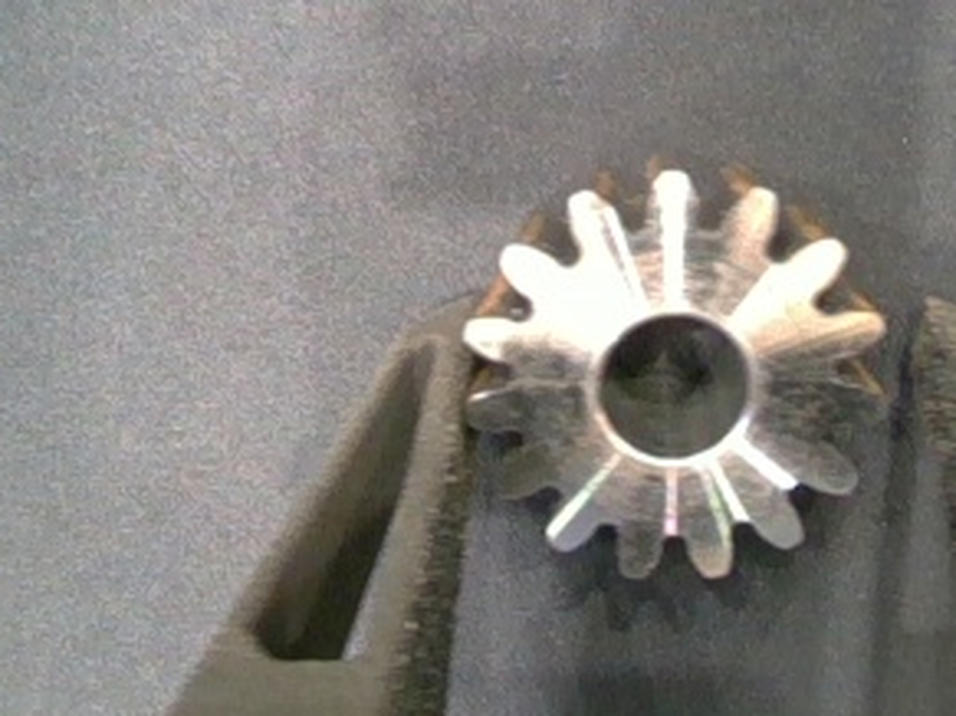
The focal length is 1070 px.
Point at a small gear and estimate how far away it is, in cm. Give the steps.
Pixel: (675, 382)
Opposite edges: (487, 372), (868, 372)
Span in pixels = 868 − 487 = 381 px
True span ≈ 3.9 cm
Depth = focal length × true span / span in pixels = 1070 × 3.9 / 381 = 11.0 cm
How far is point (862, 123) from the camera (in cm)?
12.1
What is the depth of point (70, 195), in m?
0.125
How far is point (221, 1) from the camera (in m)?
0.119
